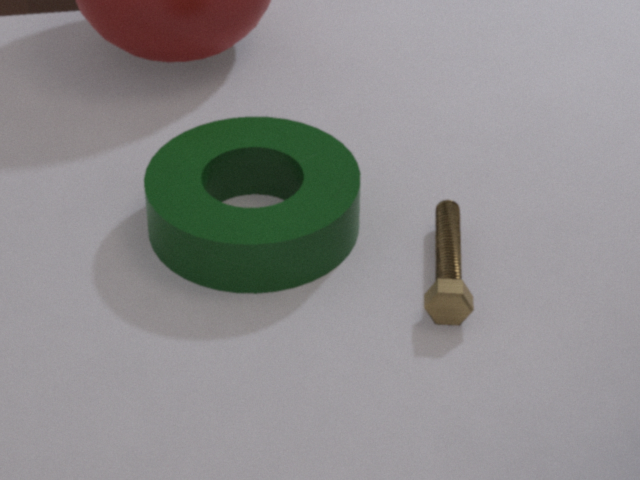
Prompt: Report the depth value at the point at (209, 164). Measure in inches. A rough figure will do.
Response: 17 inches

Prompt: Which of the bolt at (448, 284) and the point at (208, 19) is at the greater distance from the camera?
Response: The point at (208, 19)

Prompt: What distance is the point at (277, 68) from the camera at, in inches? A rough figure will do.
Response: 20 inches

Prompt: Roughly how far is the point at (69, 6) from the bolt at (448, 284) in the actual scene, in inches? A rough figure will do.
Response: 57 inches

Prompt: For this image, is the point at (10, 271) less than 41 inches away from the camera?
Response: Yes

